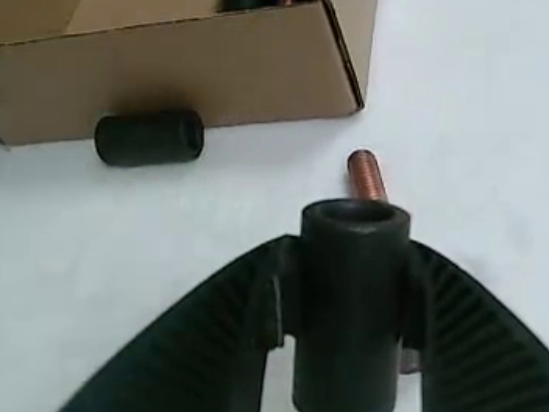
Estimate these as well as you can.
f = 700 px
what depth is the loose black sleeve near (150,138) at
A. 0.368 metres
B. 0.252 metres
B
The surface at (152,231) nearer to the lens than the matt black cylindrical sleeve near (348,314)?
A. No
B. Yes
A
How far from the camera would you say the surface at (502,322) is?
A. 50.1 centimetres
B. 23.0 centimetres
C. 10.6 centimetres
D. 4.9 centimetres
C
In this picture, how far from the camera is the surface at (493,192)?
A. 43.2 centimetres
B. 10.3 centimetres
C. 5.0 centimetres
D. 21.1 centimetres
D
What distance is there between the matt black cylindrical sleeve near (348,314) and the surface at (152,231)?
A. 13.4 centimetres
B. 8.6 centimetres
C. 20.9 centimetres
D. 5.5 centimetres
A
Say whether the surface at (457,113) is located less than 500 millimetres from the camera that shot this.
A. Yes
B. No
A
